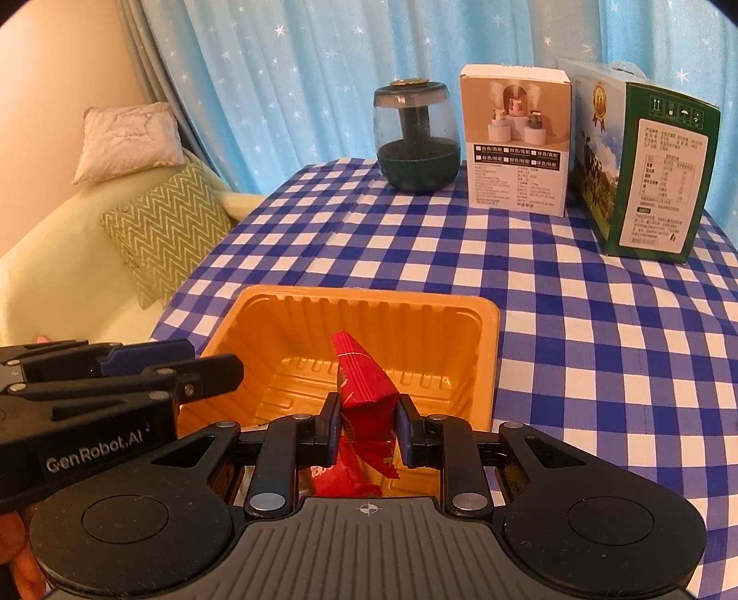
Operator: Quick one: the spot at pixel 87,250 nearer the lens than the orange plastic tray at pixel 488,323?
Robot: No
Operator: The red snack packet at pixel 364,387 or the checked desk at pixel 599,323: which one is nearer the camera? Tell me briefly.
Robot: Looks like the red snack packet.
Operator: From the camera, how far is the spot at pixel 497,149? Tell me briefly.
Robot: The depth is 36.6 cm.
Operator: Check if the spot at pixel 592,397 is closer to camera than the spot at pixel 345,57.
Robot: Yes
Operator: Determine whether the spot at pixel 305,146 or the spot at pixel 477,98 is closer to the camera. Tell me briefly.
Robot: The spot at pixel 477,98 is nearer the lens.
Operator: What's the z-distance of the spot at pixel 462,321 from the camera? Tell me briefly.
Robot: 23.9 cm, roughly.
